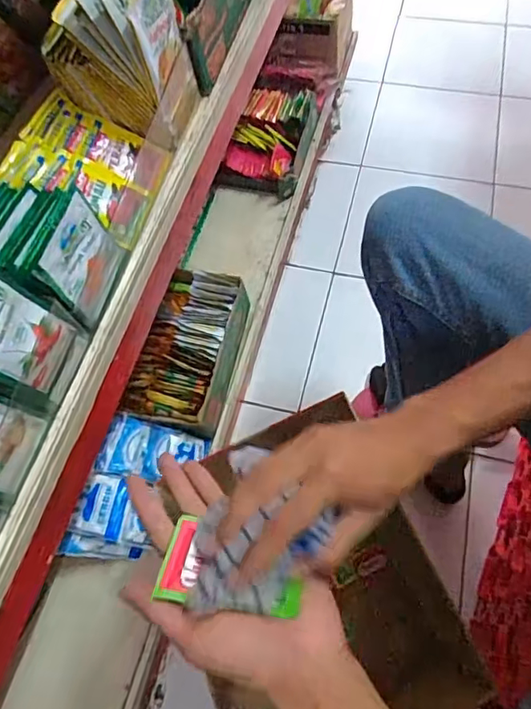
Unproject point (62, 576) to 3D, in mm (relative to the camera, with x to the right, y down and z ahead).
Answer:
(-271, 294, 758)

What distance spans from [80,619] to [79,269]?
0.531 metres

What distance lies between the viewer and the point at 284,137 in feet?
3.252

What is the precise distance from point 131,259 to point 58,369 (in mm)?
124

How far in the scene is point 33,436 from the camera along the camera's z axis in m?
0.411

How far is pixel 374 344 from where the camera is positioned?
1.085m

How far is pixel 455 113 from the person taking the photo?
1245 mm

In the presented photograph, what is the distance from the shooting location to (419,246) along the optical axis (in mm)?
465

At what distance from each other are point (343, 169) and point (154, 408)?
0.694 m

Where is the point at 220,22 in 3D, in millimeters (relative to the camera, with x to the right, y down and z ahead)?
(-51, -381, 545)

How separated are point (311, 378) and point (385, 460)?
756 mm

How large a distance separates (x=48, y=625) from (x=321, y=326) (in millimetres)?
666

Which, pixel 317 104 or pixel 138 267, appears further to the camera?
pixel 317 104

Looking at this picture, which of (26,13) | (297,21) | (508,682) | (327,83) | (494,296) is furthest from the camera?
(327,83)

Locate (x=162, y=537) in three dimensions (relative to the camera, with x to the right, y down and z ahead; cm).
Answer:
(-7.2, 12.8, 39.3)

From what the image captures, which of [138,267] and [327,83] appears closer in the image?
[138,267]

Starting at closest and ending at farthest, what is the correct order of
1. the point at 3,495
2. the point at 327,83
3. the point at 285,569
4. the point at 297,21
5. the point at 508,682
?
the point at 285,569 < the point at 3,495 < the point at 508,682 < the point at 297,21 < the point at 327,83

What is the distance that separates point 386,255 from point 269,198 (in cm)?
58.8

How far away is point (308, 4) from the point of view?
1035mm

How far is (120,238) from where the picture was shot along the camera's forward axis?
0.471m

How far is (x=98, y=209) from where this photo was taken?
462 millimetres

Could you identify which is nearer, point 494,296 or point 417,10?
point 494,296

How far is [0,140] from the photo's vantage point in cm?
56.4
